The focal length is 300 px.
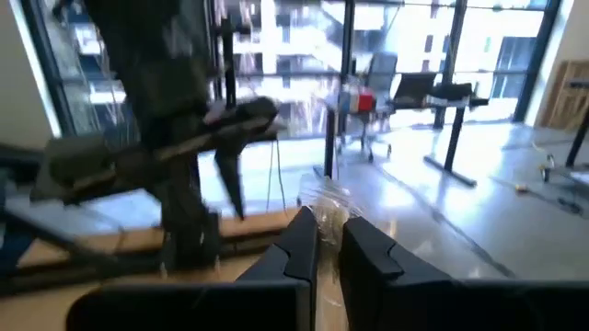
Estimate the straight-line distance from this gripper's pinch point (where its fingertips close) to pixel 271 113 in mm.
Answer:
189

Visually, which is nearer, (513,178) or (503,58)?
(513,178)

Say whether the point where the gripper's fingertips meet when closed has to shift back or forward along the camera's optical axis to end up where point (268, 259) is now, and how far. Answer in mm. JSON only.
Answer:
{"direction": "back", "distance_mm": 43}

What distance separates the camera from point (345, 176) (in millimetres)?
3103

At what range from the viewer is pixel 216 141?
10.47 inches

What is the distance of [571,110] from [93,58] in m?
6.365

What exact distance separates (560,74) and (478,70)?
48.08 inches

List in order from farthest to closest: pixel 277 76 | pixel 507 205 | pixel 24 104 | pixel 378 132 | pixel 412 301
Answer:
1. pixel 378 132
2. pixel 277 76
3. pixel 24 104
4. pixel 507 205
5. pixel 412 301

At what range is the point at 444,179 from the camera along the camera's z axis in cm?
306.6

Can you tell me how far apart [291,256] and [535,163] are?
4272 mm

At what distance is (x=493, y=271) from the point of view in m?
1.847

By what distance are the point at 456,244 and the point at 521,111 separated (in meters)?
3.832

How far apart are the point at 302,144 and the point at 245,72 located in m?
1.150

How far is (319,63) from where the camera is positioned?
3.758 m

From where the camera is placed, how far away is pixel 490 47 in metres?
4.192

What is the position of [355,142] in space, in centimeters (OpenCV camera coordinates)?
(72.6, -30.2, 389.0)

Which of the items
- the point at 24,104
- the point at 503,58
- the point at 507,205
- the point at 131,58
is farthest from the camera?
the point at 503,58

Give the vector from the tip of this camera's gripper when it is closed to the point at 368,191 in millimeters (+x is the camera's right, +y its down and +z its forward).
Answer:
(639, 232, 2718)

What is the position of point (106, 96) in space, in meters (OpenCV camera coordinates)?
(-2.133, -0.762, 3.251)

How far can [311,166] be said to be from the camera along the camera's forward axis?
10.632 feet

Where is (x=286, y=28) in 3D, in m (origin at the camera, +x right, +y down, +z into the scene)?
(-0.158, -1.621, 3.531)

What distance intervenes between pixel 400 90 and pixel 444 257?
142.5 centimetres

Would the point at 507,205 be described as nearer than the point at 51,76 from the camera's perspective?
Yes

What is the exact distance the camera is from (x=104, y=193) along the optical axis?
0.849ft

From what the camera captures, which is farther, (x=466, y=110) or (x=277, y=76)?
(x=277, y=76)

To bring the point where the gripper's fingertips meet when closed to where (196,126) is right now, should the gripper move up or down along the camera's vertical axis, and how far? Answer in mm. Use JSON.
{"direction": "up", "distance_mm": 53}

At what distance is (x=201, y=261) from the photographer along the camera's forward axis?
635mm
